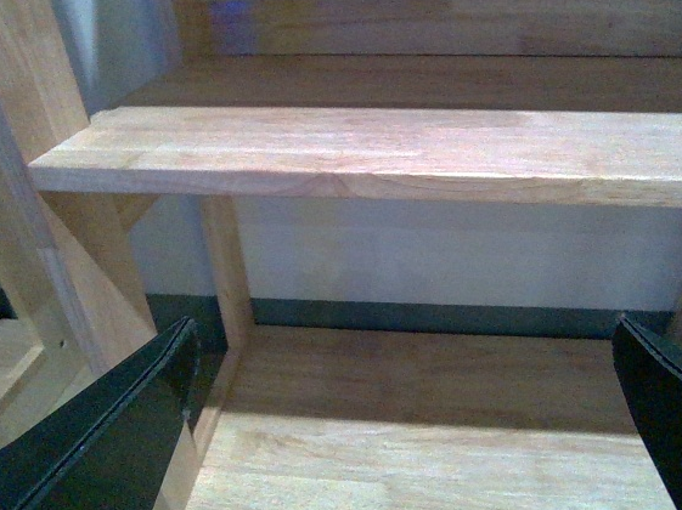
| the bare wooden shelf board near (x=399, y=156) forward separation from the jaw tips along the tool axis | 19.1 cm |
